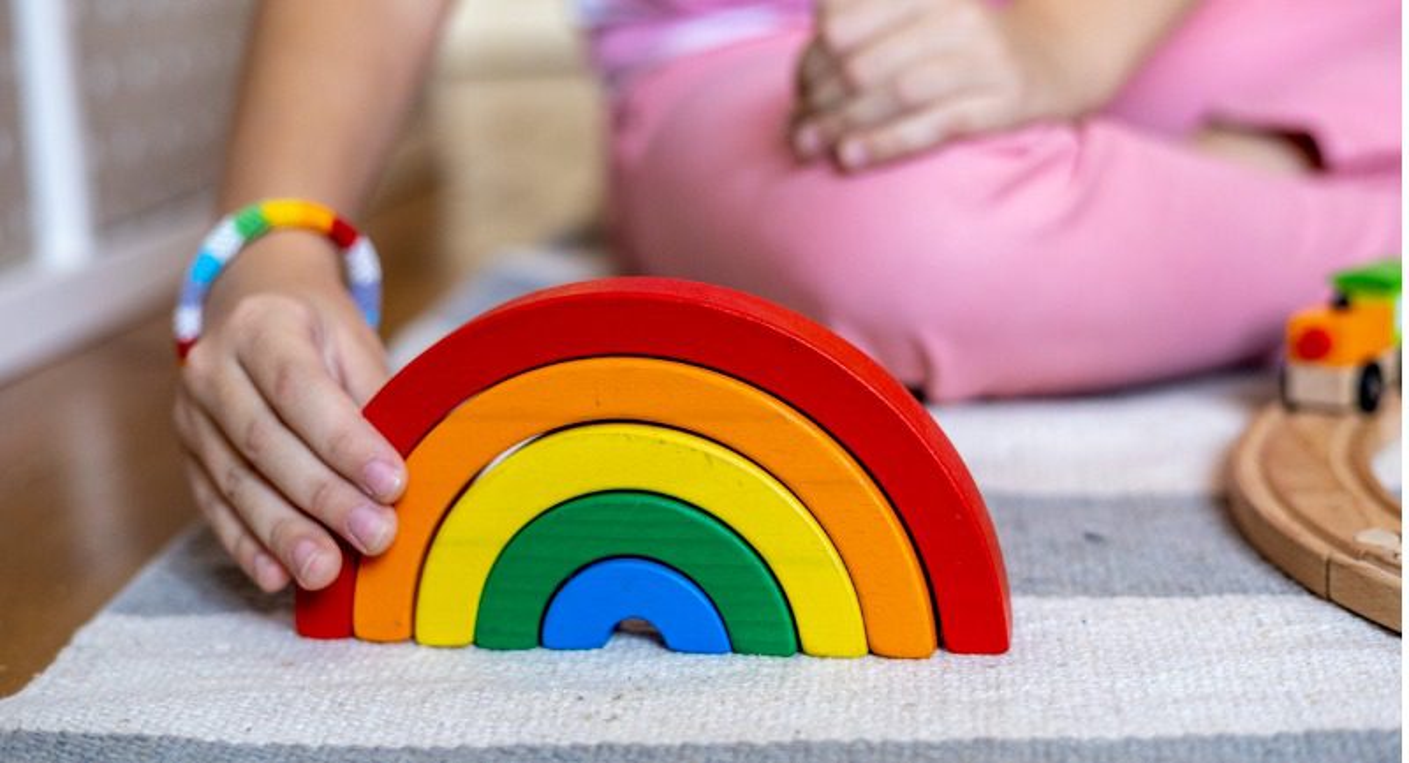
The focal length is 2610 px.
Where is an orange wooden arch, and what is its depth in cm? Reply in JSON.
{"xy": [659, 406], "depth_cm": 66.5}
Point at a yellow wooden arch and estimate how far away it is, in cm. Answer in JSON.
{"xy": [649, 473], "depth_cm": 67.0}
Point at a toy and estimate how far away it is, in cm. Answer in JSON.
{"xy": [671, 390], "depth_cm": 66.3}
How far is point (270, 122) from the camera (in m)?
0.82
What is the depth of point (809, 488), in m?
0.66
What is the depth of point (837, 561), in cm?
66.8
